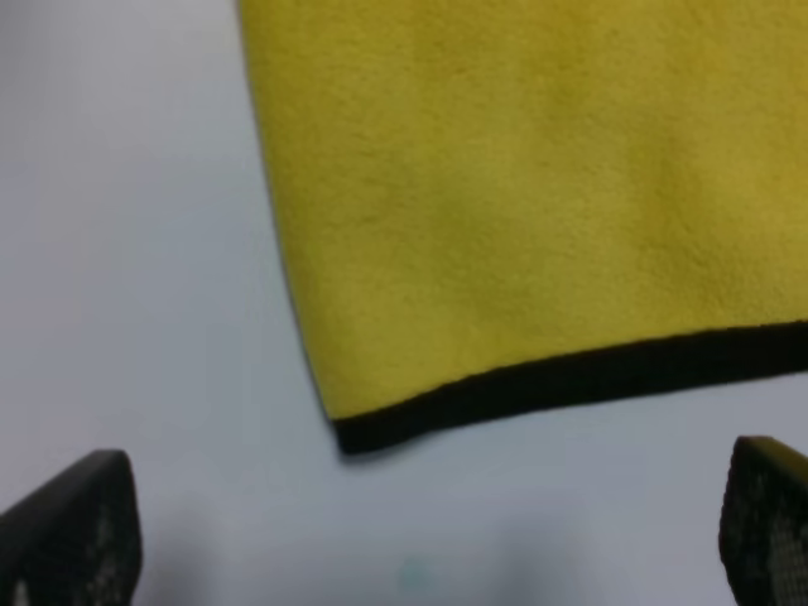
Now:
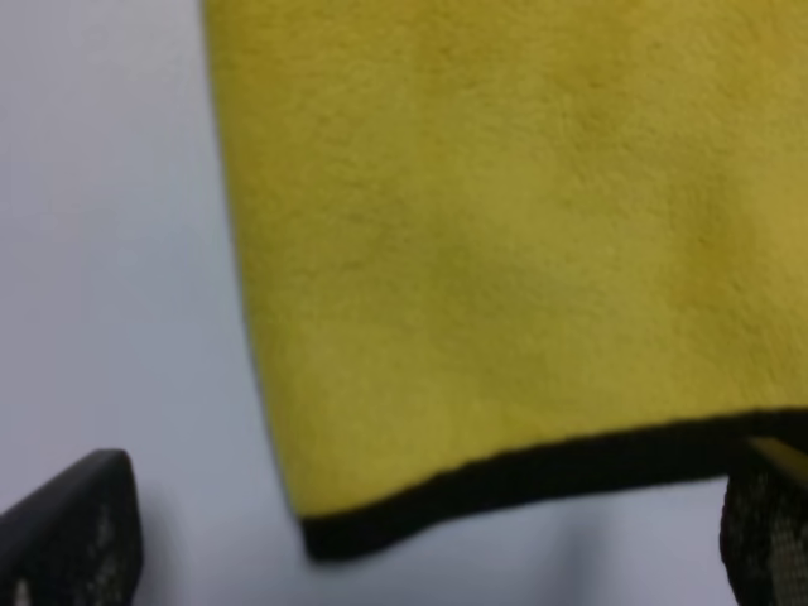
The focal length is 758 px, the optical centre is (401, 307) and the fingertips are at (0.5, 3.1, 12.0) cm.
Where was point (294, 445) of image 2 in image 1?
[327, 363]
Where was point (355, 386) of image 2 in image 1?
[374, 316]
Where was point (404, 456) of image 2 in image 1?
[415, 371]
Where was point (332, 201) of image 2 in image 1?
[351, 168]
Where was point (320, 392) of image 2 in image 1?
[346, 321]
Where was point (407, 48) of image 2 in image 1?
[407, 43]
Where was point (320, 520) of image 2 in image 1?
[349, 419]
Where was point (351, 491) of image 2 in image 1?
[374, 398]
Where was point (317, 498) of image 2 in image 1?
[346, 404]
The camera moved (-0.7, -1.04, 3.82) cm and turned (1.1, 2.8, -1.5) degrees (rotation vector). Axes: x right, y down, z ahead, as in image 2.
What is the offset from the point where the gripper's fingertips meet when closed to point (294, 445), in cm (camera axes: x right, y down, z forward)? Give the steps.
Same point in image 1: (327, 363)
Lens distortion: small
With the camera's turn undone = (327, 363) rotated by (-1.1, -2.8, 1.5) degrees = (288, 376)
Disparity in y = 376 − 445 = -69 px
Pixels from centre = 376 − 307 = 69 px
Depth = (focal length × move down − pixels from centre × move ahead) / disparity = (758 × (-1.04) − 69 × 3.82) / (-69) = (-788.32 − 263.58) / (-69) = -1051.9 / (-69) = 15.2 cm
Right of the camera = (x − centre x) × depth / focal length = (294 − 401) × 15.2 / 758 = -2.1 cm
Down from the camera = (y − centre y) × depth / focal length = (445 − 307) × 15.2 / 758 = 2.8 cm
From the fingertips = (right, down, depth) − fingertips = (-2.1, 2.8, 15.2) − (0.5, 3.1, 12.0) = (-2.6, -0.3, 3.2) cm
If I closed now, would that point be between the fingertips? no
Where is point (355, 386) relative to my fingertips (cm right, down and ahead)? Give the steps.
Same point in image 1: (374, 316)
Lens distortion: small
With the camera's turn undone = (374, 316) rotated by (-1.1, -2.8, 1.5) degrees = (336, 329)
Disparity in y = 329 − 386 = -57 px
Pixels from centre = 329 − 307 = 22 px
Depth = (focal length × move down − pixels from centre × move ahead) / disparity = (758 × (-1.04) − 22 × 3.82) / (-57) = (-788.32 − 84.04) / (-57) = -872.36 / (-57) = 15.3 cm
Right of the camera = (x − centre x) × depth / focal length = (355 − 401) × 15.3 / 758 = -0.9 cm
Down from the camera = (y − centre y) × depth / focal length = (386 − 307) × 15.3 / 758 = 1.6 cm
From the fingertips = (right, down, depth) − fingertips = (-0.9, 1.6, 15.3) − (0.5, 3.1, 12.0) = (-1.4, -1.5, 3.3) cm
If I closed now, would that point be between the fingertips? no
